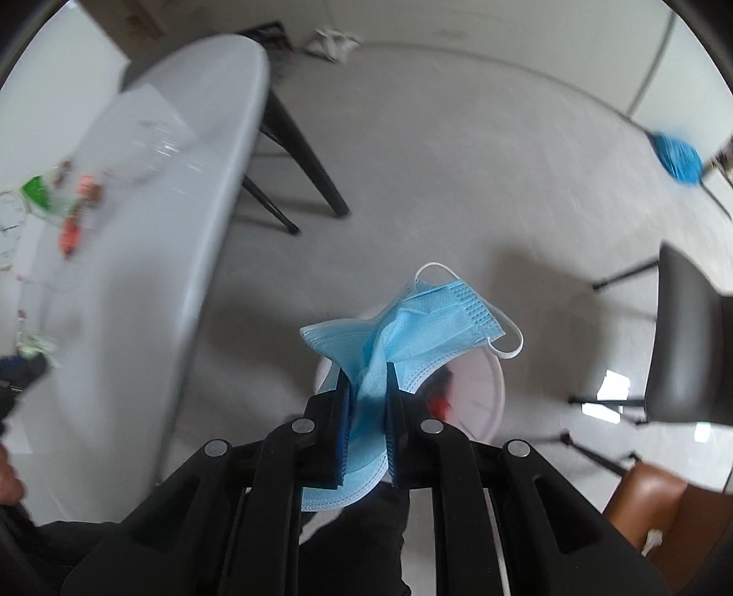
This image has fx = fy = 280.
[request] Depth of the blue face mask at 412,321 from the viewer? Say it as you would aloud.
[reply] thirteen centimetres
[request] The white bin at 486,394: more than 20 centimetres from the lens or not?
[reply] yes
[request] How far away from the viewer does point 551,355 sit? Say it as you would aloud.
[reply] seventy-eight centimetres
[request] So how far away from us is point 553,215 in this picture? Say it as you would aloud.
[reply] eighty-eight centimetres
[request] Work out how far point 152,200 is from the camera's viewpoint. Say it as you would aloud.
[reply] twenty-three centimetres
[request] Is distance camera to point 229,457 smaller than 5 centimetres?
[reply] no
